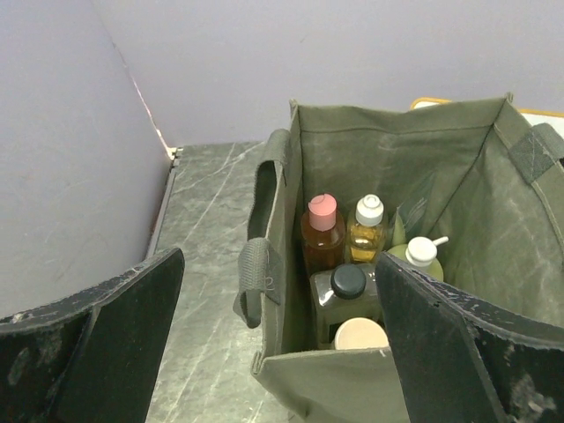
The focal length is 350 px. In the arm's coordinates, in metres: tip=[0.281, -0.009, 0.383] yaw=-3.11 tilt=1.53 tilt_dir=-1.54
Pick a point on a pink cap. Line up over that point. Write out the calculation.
Pink cap: pixel (322, 206)
Going straight down, the gripper lands at: (305, 404)
Offset right in the image ≈ 0.028 m
Offset up in the image ≈ 0.162 m
Image right, in the arm's axes = (cos(yaw), sin(yaw)) = (cos(-3.11), sin(-3.11)) = (-1.000, -0.032)
Image up, in the arm's axes = (-sin(yaw), cos(yaw)) = (0.032, -1.000)
Move = offset right × image right + offset up × image up = 0.028 × (-1.000, -0.032) + 0.162 × (0.032, -1.000) = (-0.023, -0.163) m
New position = tip + move = (0.281, -0.009) + (-0.023, -0.163) = (0.258, -0.172) m
Length of the move = √((-0.023)² + (-0.163)²) = 0.165 m
Lined up already (within 0.02 m)? 0.165 ≥ 0.02, so no
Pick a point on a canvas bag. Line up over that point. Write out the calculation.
Canvas bag: pixel (486, 171)
Going straight down, the gripper lands at: (305, 404)
Offset right in the image ≈ 0.190 m
Offset up in the image ≈ 0.165 m
Image right, in the arm's axes = (cos(yaw), sin(yaw)) = (cos(-3.11), sin(-3.11)) = (-1.000, -0.032)
Image up, in the arm's axes = (-sin(yaw), cos(yaw)) = (0.032, -1.000)
Move = offset right × image right + offset up × image up = 0.190 × (-1.000, -0.032) + 0.165 × (0.032, -1.000) = (-0.185, -0.171) m
New position = tip + move = (0.281, -0.009) + (-0.185, -0.171) = (0.096, -0.180) m
Length of the move = √((-0.185)² + (-0.171)²) = 0.252 m
Lined up already (within 0.02 m)? 0.252 ≥ 0.02, so no
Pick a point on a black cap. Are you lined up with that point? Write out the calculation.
Black cap: pixel (347, 278)
Going straight down, the gripper lands at: (305, 404)
Offset right in the image ≈ 0.050 m
Offset up in the image ≈ 0.086 m
Image right, in the arm's axes = (cos(yaw), sin(yaw)) = (cos(-3.11), sin(-3.11)) = (-1.000, -0.032)
Image up, in the arm's axes = (-sin(yaw), cos(yaw)) = (0.032, -1.000)
Move = offset right × image right + offset up × image up = 0.050 × (-1.000, -0.032) + 0.086 × (0.032, -1.000) = (-0.047, -0.088) m
New position = tip + move = (0.281, -0.009) + (-0.047, -0.088) = (0.234, -0.097) m
Length of the move = √((-0.047)² + (-0.088)²) = 0.100 m
Lined up (within 0.02 m)? 0.100 ≥ 0.02, so no
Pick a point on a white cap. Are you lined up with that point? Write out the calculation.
White cap: pixel (368, 206)
Going straight down, the gripper lands at: (305, 404)
Offset right in the image ≈ 0.082 m
Offset up in the image ≈ 0.170 m
Image right, in the arm's axes = (cos(yaw), sin(yaw)) = (cos(-3.11), sin(-3.11)) = (-1.000, -0.032)
Image up, in the arm's axes = (-sin(yaw), cos(yaw)) = (0.032, -1.000)
Move = offset right × image right + offset up × image up = 0.082 × (-1.000, -0.032) + 0.170 × (0.032, -1.000) = (-0.077, -0.173) m
New position = tip + move = (0.281, -0.009) + (-0.077, -0.173) = (0.204, -0.182) m
Length of the move = √((-0.077)² + (-0.173)²) = 0.189 m
Lined up (within 0.02 m)? 0.189 ≥ 0.02, so no
